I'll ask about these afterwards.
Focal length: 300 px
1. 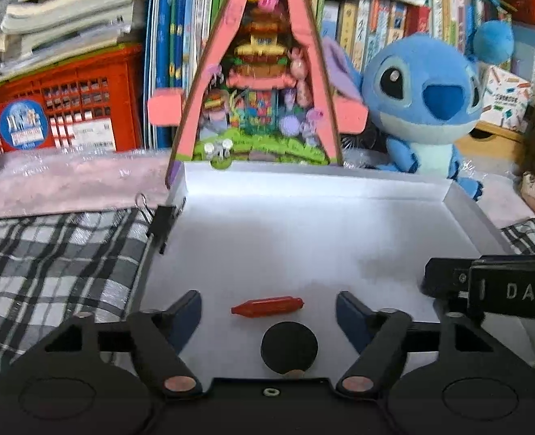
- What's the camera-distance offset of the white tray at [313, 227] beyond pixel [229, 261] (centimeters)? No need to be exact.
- Something like 4 cm.
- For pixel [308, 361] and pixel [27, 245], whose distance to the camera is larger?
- It would be pixel [27, 245].
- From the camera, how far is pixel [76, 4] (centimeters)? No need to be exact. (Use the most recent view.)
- About 22 cm.
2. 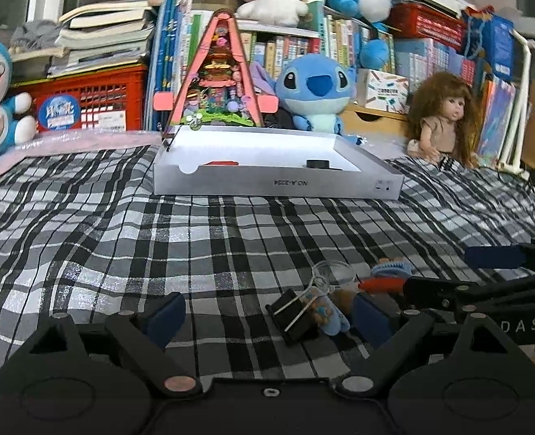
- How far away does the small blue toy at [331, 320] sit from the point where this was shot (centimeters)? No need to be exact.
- Looks like 17 cm.
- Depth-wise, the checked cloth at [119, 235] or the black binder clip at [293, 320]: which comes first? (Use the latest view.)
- The black binder clip is nearer the lens.
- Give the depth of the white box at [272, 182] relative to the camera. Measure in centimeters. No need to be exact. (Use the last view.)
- Estimated at 32 cm.
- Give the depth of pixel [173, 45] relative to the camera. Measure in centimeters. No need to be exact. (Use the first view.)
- Around 30 cm.
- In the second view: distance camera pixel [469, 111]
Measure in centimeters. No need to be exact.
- About 56 cm from the camera.
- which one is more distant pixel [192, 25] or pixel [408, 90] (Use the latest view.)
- Pixel [408, 90] is more distant.
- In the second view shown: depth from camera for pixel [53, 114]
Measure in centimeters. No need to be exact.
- Roughly 49 cm.
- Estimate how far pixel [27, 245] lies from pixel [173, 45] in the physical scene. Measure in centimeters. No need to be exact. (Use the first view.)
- I'd say 27 cm.
